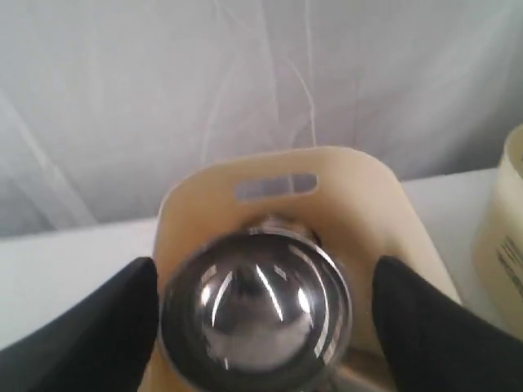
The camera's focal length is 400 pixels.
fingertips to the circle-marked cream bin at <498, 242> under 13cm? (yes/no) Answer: no
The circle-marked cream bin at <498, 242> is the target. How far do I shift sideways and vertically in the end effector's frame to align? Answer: right: 19.5cm, down: 9.6cm
